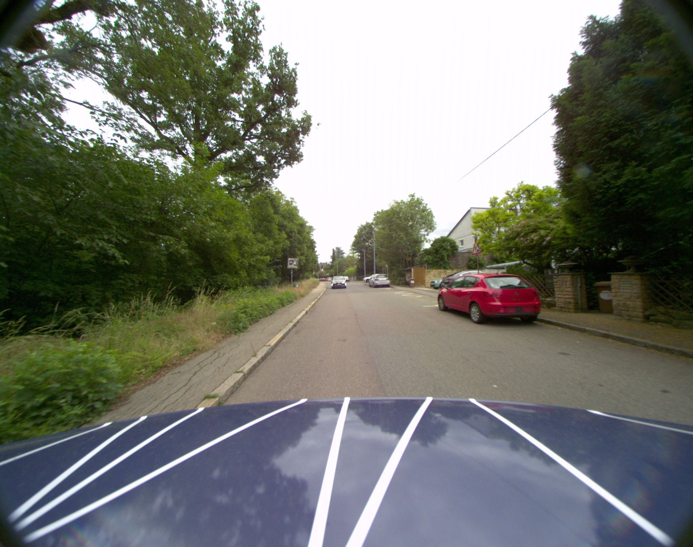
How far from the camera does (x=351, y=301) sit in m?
15.0

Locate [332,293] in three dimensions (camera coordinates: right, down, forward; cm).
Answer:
(-136, 151, 2119)

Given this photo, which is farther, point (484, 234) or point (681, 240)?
point (484, 234)

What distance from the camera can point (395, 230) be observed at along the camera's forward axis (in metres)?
31.7

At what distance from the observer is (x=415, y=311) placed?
10.1m

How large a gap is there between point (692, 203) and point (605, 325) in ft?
10.4

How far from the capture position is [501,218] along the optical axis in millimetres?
12346

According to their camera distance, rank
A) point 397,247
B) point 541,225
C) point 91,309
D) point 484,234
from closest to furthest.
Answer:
point 91,309 < point 541,225 < point 484,234 < point 397,247

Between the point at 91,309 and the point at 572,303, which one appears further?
the point at 572,303

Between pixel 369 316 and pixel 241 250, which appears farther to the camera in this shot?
pixel 241 250

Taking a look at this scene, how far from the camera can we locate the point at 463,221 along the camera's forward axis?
35.3 m

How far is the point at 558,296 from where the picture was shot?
7.82 m

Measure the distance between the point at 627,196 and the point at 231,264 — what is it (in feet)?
44.9

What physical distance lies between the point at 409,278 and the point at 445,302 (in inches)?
669

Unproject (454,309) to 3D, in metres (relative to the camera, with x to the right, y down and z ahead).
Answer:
(3.56, 1.12, 8.16)

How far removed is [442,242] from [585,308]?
695 inches

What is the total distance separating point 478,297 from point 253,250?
11.5m

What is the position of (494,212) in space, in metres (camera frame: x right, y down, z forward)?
(6.42, -2.79, 10.67)

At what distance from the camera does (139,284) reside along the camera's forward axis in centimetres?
760

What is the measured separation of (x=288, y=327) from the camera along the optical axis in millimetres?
7365

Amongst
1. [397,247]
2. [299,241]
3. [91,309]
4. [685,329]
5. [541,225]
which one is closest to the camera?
[685,329]

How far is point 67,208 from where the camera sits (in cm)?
617

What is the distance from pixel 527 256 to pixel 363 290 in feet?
48.0
